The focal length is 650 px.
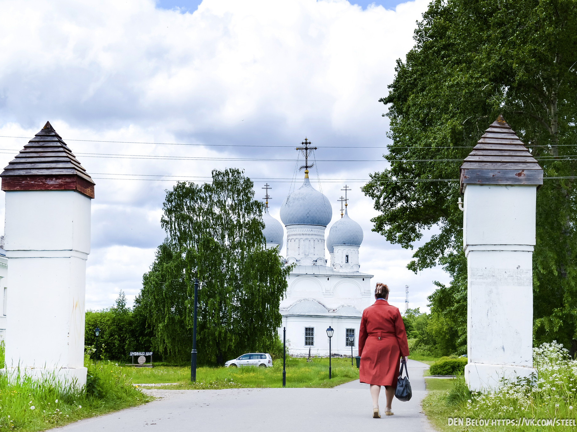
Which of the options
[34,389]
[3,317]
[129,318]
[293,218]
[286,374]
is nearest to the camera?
[34,389]

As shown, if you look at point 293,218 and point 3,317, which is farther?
point 293,218

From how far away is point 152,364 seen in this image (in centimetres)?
4085

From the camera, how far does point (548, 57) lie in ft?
65.0

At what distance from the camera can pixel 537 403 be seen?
8.54m

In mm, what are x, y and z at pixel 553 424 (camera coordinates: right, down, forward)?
(2989, 2358, 7376)

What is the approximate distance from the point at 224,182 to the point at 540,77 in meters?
20.2

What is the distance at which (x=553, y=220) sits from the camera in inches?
821

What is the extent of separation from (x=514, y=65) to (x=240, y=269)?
20.7 meters

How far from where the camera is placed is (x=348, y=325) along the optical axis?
64.2m

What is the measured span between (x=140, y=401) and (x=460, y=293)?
14.3 m

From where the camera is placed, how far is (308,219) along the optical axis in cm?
6736

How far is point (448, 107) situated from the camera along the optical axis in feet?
70.1

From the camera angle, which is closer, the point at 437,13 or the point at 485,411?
the point at 485,411

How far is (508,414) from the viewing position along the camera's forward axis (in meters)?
8.22

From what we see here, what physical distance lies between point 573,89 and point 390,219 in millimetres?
7980

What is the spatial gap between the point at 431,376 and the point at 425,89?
15.6 meters

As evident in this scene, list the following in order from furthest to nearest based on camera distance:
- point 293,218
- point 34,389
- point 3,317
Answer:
point 293,218, point 3,317, point 34,389

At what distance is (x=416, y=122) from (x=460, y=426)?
652 inches

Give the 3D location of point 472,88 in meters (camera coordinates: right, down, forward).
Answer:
(5.67, -3.93, 20.11)

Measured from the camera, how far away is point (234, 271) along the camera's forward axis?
36263mm

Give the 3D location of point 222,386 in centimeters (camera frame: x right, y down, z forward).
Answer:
(-205, 527, 2003)

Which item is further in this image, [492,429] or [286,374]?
[286,374]
